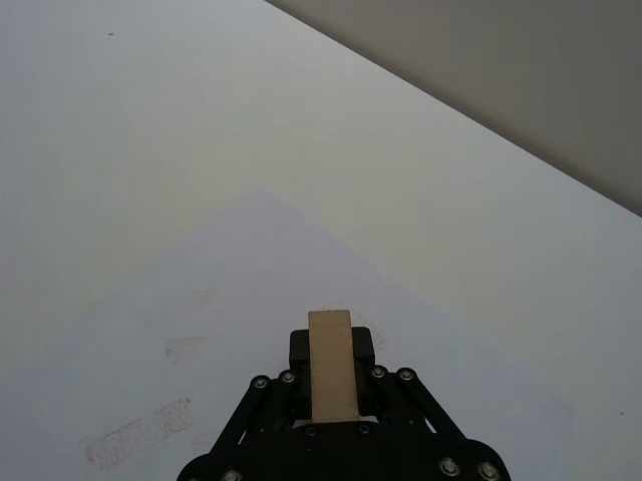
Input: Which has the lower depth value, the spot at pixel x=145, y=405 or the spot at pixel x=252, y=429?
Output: The spot at pixel x=252, y=429 is closer.
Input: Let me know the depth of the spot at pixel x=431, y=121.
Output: I'd estimate 11 in.
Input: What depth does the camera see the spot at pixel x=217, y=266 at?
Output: About 8 in from the camera.
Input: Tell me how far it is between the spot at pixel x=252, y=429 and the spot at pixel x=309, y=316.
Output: My estimate is 2 in.
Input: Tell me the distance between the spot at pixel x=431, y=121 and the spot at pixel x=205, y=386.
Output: Around 9 in, point to point.
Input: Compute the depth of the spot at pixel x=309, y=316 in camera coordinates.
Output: Looks like 7 in.
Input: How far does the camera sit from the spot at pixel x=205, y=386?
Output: Around 7 in.
